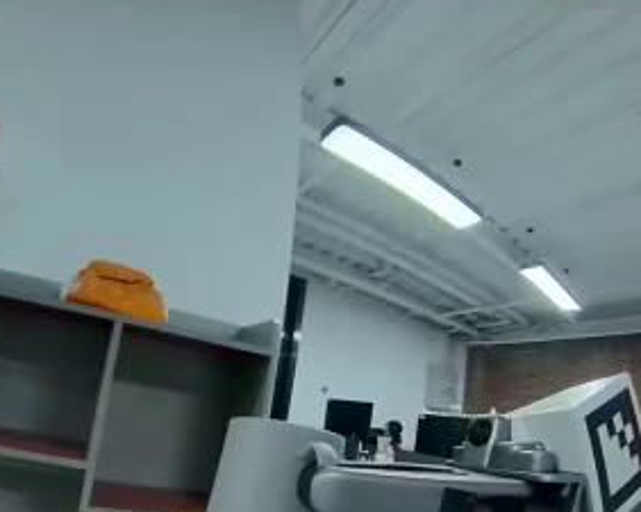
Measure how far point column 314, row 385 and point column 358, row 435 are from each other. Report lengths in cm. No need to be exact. 91 cm
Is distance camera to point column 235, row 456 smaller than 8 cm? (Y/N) N
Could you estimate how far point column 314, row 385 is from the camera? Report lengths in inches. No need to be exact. 136 in
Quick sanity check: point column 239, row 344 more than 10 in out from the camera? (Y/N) Y
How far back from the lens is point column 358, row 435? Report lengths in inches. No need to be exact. 104 in
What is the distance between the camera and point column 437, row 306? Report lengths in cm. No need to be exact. 463 cm
